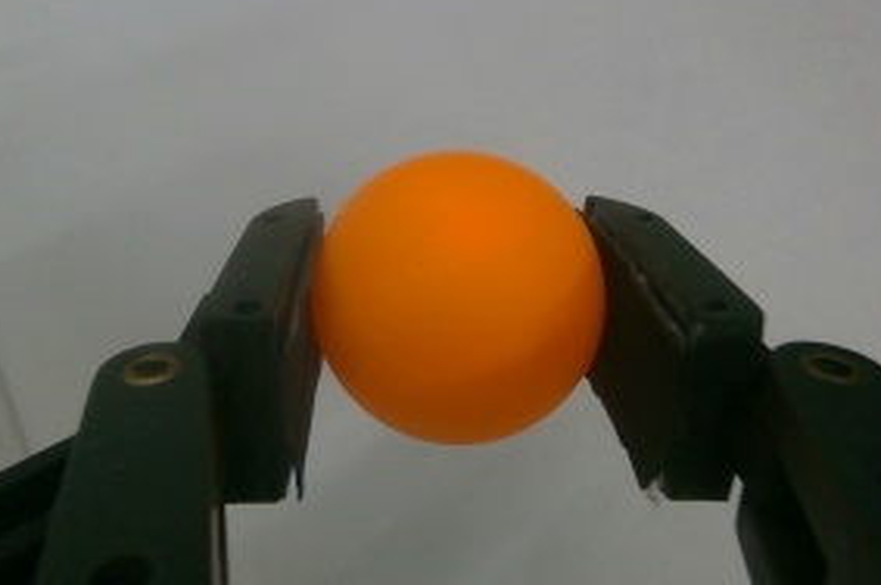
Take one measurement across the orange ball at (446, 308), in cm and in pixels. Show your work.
True size ~ 3.4 cm
Endpoints: (356, 399), (558, 197)
Apparent size = sqrt((558 - 356)**2 + (399 - 197)**2) = 286 px
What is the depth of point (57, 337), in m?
0.184
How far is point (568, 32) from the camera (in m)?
0.274
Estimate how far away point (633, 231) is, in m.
0.085
